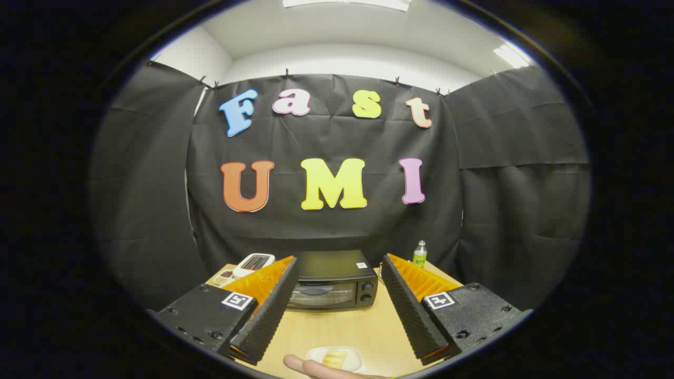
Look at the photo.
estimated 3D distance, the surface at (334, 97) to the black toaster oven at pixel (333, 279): 42.9 inches.
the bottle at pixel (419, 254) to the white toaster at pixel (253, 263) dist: 26.4 inches.
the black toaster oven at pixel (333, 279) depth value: 17.0 inches.
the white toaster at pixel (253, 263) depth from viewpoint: 21.6 inches.
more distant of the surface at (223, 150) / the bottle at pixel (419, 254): The surface at (223, 150).
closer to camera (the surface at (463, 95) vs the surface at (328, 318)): The surface at (328, 318).
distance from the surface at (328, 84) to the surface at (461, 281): 71.6 inches.
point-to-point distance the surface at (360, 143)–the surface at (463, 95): 38.0 inches.
